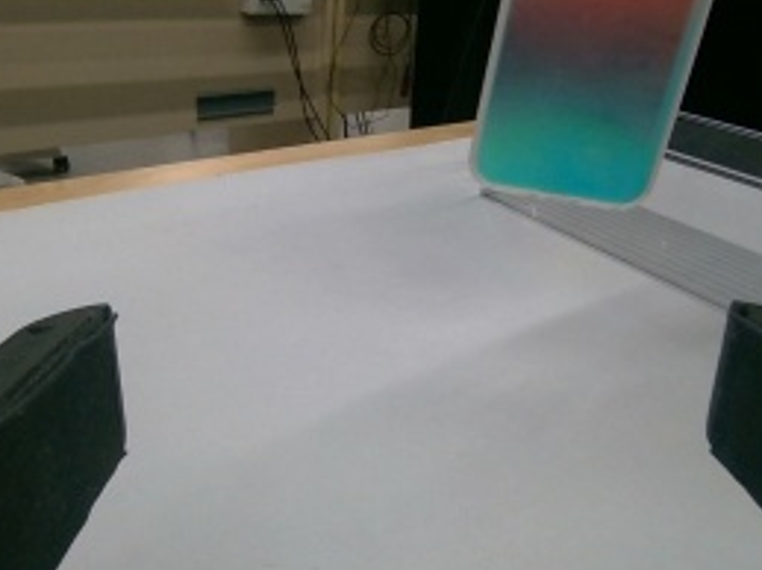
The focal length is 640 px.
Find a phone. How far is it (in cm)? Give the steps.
Position in the image: (607, 4)
Endpoints: (497, 41), (684, 79)
Apparent size = √((684 - 497)² + (79 - 41)²) = 191 px
Physical size ≈ 6.7 cm
Distance = focal length · physical size / apparent size = 640 · 6.7 / 191 = 22.5 cm
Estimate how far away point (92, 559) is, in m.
0.188
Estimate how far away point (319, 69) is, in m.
1.601
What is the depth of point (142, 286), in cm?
32.7
